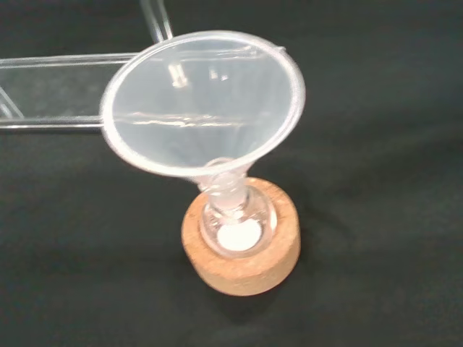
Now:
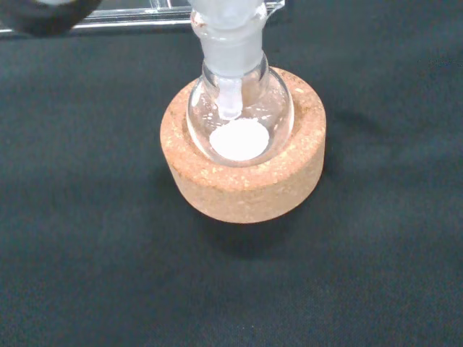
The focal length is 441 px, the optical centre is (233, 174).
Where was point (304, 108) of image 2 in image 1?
[282, 216]
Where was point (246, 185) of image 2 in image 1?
[240, 274]
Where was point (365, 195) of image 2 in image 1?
[327, 278]
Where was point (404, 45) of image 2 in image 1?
[369, 152]
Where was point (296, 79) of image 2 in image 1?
[280, 192]
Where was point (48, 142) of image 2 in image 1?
[104, 224]
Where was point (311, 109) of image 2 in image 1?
[288, 217]
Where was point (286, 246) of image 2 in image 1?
[268, 315]
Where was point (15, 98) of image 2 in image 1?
[80, 186]
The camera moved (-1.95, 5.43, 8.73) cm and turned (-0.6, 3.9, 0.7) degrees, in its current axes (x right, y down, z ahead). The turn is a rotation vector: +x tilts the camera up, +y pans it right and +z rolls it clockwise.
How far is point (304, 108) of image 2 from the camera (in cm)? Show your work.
Match in image 1: (282, 216)
Lens distortion: small
Without the rotation = (282, 216) rotated by (0.6, -3.9, -0.7) degrees = (252, 211)
Parallax in y = 211 − 108 = 103 px
Pixels from centre = 211 − 174 = 37 px
Depth = (focal length × move down − pixels from centre × move ahead) ÷ parallax = (441 × 5.43 − 37 × 8.73) ÷ 103 = (2394.63 − 323.01) ÷ 103 = 2071.62 ÷ 103 = 20.1 cm
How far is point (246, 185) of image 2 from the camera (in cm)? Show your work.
Match in image 1: (240, 274)
Lens distortion: small
Without the rotation = (240, 274) rotated by (0.6, -3.9, -0.7) degrees = (211, 269)
Parallax in y = 269 − 185 = 84 px
Pixels from centre = 269 − 174 = 95 px
Depth = (focal length × move down − pixels from centre × move ahead) ÷ parallax = (441 × 5.43 − 95 × 8.73) ÷ 84 = (2394.63 − 829.35) ÷ 84 = 1565.28 ÷ 84 = 18.6 cm
